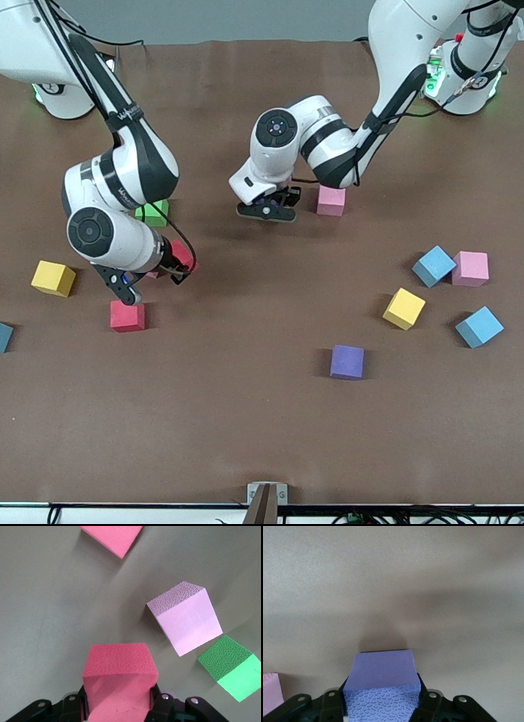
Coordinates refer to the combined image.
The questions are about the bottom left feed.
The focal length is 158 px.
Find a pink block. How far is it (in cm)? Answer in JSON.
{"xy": [186, 617], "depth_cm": 17.5}
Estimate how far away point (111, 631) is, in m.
0.238
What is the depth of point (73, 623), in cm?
22.8
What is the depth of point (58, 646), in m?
0.239
